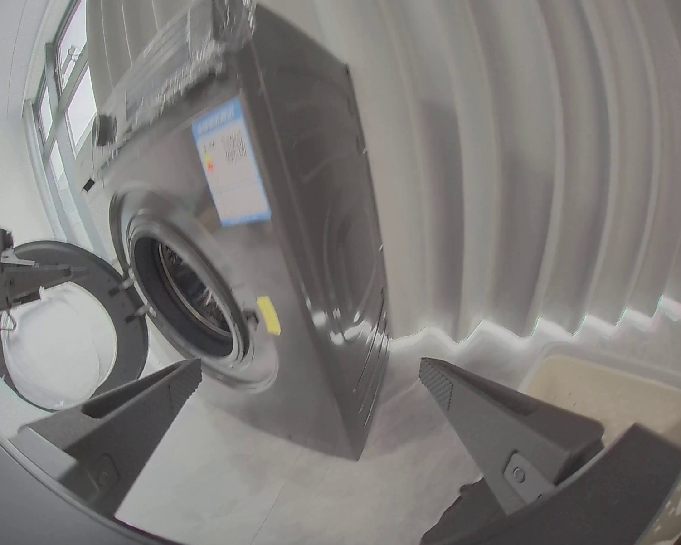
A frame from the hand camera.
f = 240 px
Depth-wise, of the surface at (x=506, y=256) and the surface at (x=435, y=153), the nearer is the surface at (x=435, y=153).
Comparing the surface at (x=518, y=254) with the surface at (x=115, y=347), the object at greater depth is the surface at (x=518, y=254).
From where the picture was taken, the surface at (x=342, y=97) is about 0.374 meters away.
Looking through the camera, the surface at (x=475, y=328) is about 0.767 meters away.
